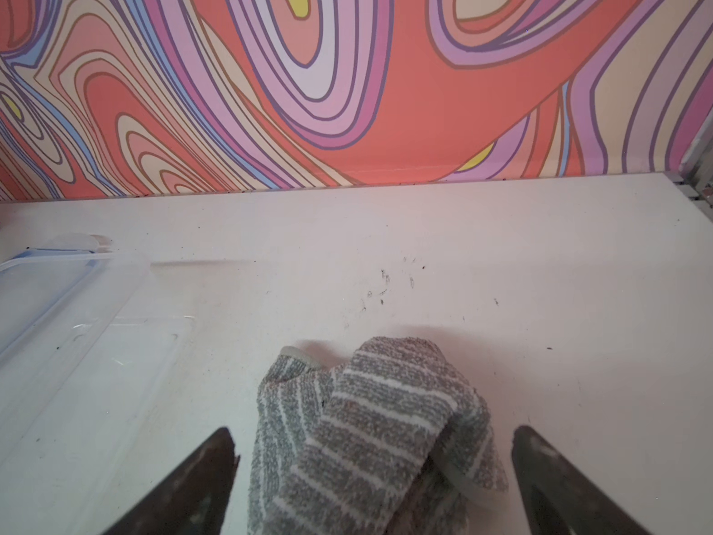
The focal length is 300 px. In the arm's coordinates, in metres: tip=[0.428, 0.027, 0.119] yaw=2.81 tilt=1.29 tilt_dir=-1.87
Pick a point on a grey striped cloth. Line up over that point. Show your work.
Grey striped cloth: pixel (375, 454)
Going straight down, the gripper lands at: (384, 489)
Gap right in the picture ≈ -0.004 m
Gap up in the picture ≈ 0.012 m
Picture right, in the arm's axes = (cos(yaw), sin(yaw)) = (cos(2.81), sin(2.81)) = (-0.946, 0.326)
Picture up, in the arm's axes = (-sin(yaw), cos(yaw)) = (-0.326, -0.946)
Move = gap right * picture right + gap up * picture up = -0.004 * (-0.946, 0.326) + 0.012 * (-0.326, -0.946) = (0.000, -0.013) m
New position = tip + move = (0.428, 0.027) + (0.000, -0.013) = (0.428, 0.014) m
Distance to move = sqrt(0.000^2 + (-0.013)^2) = 0.013 m
Already lined up (within 0.02 m)? 0.013 < 0.02, so yes
